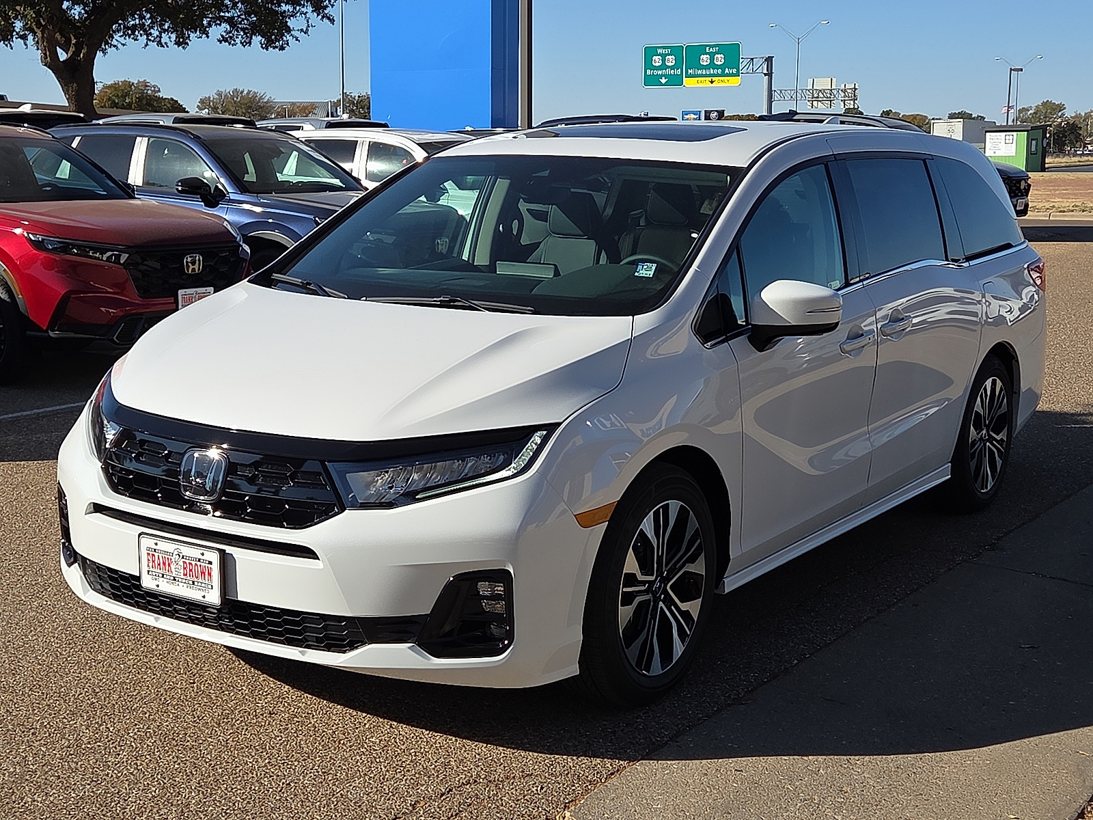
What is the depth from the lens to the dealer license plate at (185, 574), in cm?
440.5
